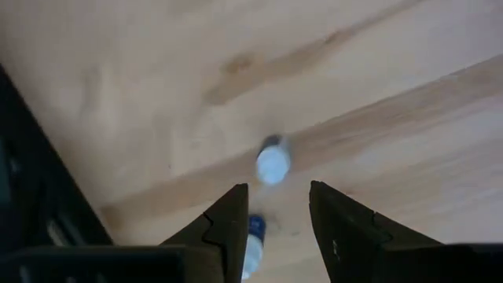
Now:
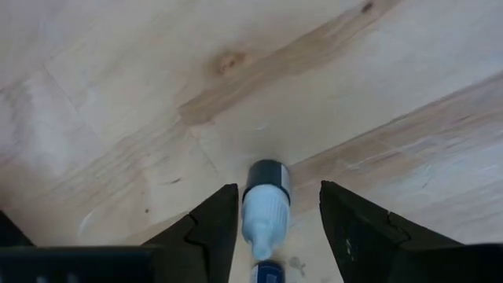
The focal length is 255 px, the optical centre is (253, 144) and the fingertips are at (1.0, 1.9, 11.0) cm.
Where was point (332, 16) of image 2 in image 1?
[312, 40]
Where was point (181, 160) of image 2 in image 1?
[202, 130]
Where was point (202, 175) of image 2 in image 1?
[216, 141]
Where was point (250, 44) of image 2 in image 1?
[255, 54]
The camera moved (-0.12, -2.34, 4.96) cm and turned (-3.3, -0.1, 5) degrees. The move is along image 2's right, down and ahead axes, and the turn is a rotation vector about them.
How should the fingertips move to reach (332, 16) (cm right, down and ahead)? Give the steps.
Match in image 1: (312, 40)
Lens distortion: small
Corrected for the turn = (312, 40) rotated by (3.3, 0.1, -5) degrees = (304, 17)
Disparity in x = 304 - 332 = -28 px
Pixels from centre = 304 - 253 = 51 px
Depth = (focal length * move right - pixels from centre * move ahead) / disparity = (255 * (-0.12) - 51 * 4.96) / (-28) = (-30.6 - 252.96) / (-28) = -283.56 / (-28) = 10.1 cm
Right of the camera = (x - centre x) * depth / focal length = (332 - 253) * 10.1 / 255 = 3.1 cm
Down from the camera = (y - centre y) * depth / focal length = (16 - 144) * 10.1 / 255 = -5.1 cm
From the fingertips = (right, down, depth) - fingertips = (3.1, -5.1, 10.1) - (1.0, 1.9, 11.0) = (2.1, -7.0, -0.9) cm
Between the fingers? no
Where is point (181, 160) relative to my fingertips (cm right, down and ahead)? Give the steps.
Match in image 1: (202, 130)
Lens distortion: small
Corrected for the turn = (202, 130) rotated by (3.3, 0.1, -5) degrees = (201, 120)
Disparity in y = 120 - 160 = -40 px
Pixels from centre = 120 - 144 = -24 px
Depth = (focal length * move down - pixels from centre * move ahead) / disparity = (255 * (-2.34) - (-24) * 4.96) / (-40) = (-596.7 - (-119.04)) / (-40) = -477.66 / (-40) = 11.9 cm
Right of the camera = (x - centre x) * depth / focal length = (181 - 253) * 11.9 / 255 = -3.4 cm
Down from the camera = (y - centre y) * depth / focal length = (160 - 144) * 11.9 / 255 = 0.7 cm
From the fingertips = (right, down, depth) - fingertips = (-3.4, 0.7, 11.9) - (1.0, 1.9, 11.0) = (-4.4, -1.2, 0.9) cm
Between the fingers? maybe
